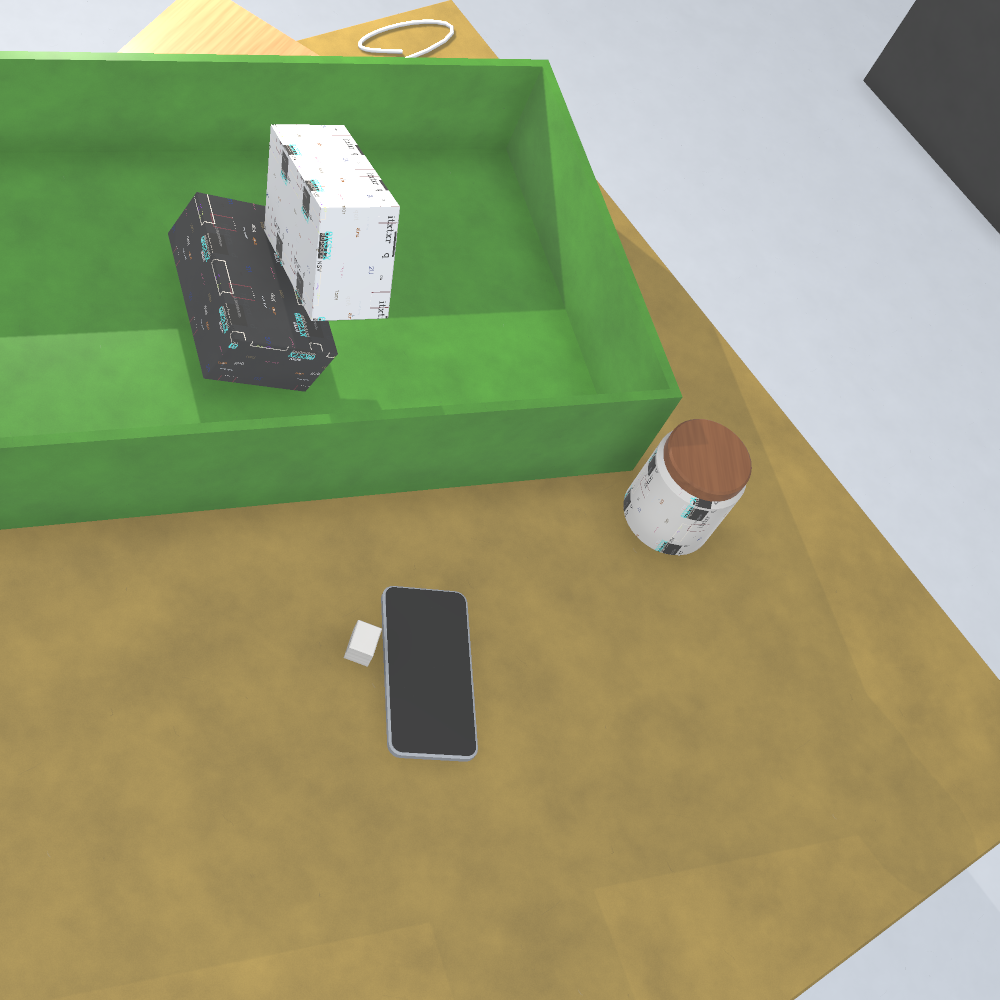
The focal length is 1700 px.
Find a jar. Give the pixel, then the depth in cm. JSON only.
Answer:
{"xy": [687, 487], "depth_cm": 145.6}

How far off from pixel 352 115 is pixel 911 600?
27.70 inches

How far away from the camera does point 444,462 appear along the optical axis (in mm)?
1461

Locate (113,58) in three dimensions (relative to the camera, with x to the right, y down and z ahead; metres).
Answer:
(-0.338, -0.386, 1.486)

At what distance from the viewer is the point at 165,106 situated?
1.552 metres

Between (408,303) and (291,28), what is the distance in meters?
1.439

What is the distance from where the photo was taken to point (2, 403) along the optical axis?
1.406 m

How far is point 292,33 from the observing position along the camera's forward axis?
286.6cm

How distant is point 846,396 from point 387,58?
1.419 metres

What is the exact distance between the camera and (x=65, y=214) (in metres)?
1.529

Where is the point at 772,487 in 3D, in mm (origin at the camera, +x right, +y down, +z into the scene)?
(259, -12, 1618)

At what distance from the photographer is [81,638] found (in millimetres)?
1321

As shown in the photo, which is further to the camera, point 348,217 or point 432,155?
point 432,155

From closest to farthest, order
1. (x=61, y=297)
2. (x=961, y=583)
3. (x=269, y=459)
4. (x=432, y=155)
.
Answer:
1. (x=269, y=459)
2. (x=61, y=297)
3. (x=432, y=155)
4. (x=961, y=583)

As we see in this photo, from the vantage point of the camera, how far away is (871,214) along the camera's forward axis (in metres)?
3.075

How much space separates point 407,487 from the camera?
4.857ft

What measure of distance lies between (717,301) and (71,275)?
1539 millimetres

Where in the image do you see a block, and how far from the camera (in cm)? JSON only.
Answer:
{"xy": [362, 643], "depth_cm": 137.1}

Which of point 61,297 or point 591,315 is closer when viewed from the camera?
point 61,297
